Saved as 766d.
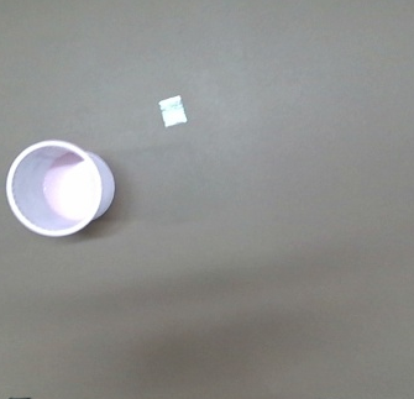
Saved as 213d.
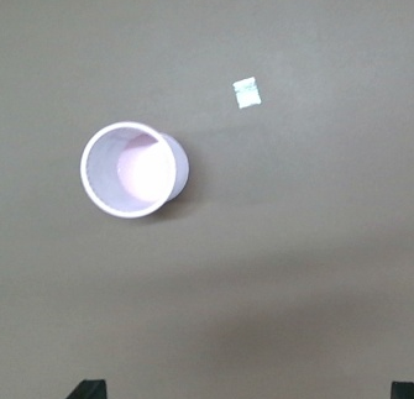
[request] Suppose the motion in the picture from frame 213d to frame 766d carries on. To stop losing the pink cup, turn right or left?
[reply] Left.
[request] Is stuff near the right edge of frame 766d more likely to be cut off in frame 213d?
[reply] Yes.
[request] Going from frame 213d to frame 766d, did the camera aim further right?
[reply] Yes.
